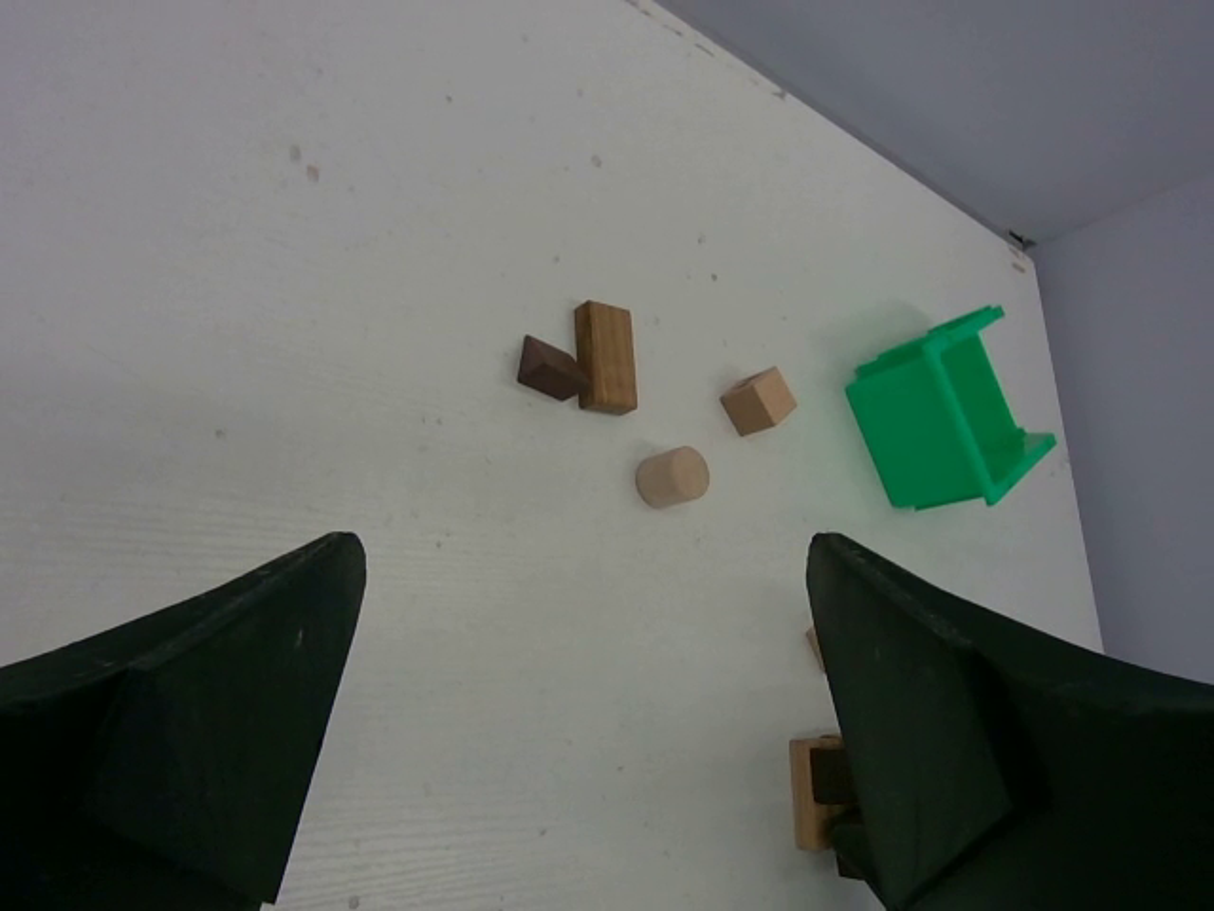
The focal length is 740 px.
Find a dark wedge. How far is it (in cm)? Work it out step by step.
Position in the image: (552, 371)
Opposite edges: (520, 357), (587, 388)
Apparent size = √((587 - 520)² + (388 - 357)²) = 74 px
Real size ≈ 3.8 cm
Distance = focal length × real size / apparent size = 740 × 3.8 / 74 = 38.0 cm
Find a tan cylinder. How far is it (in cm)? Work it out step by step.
Position in the image: (668, 477)
Opposite edges: (636, 489), (707, 467)
Apparent size = √((707 - 636)² + (489 - 467)²) = 74 px
Real size ≈ 4.1 cm
Distance = focal length × real size / apparent size = 740 × 4.1 / 74 = 41.0 cm
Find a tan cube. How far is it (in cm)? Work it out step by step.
Position in the image: (757, 399)
Opposite edges: (731, 419), (787, 387)
Apparent size = √((787 - 731)² + (419 - 387)²) = 64 px
Real size ≈ 4.0 cm
Distance = focal length × real size / apparent size = 740 × 4.0 / 64 = 46.2 cm
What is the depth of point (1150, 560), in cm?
74.0
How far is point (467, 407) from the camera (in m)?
0.359
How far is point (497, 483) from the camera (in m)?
0.359
